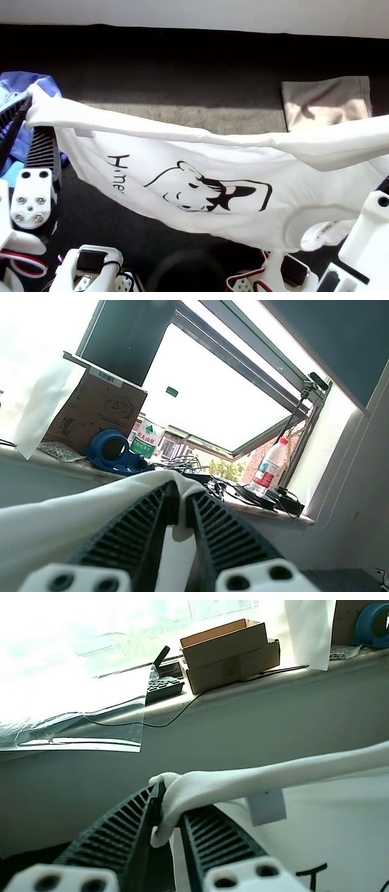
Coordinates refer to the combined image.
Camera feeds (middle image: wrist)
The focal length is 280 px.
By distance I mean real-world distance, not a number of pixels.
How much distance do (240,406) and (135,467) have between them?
2.173 ft

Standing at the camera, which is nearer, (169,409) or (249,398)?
(169,409)

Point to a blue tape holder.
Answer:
[112, 453]

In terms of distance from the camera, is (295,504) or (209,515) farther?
(295,504)

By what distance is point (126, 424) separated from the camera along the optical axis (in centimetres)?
66.8

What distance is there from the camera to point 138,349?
0.717 metres

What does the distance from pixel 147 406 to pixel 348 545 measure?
1553mm

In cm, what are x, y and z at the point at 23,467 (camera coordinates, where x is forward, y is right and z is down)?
(52.1, -31.8, 4.9)

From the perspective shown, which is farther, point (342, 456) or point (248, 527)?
point (342, 456)

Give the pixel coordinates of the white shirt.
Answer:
(67, 519)

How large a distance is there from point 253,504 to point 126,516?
1.001 m

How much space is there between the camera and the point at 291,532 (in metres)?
1.271

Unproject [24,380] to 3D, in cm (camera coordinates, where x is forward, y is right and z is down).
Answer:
(62.4, -37.8, -14.0)

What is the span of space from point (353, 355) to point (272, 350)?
395 millimetres

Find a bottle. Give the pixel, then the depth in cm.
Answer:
(267, 471), 117.2 cm

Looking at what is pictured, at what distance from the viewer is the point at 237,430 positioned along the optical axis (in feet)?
4.168

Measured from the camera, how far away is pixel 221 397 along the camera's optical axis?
114.7 centimetres

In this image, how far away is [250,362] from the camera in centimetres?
108.3

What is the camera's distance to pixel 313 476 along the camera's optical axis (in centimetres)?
137.0

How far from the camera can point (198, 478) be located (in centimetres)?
91.4
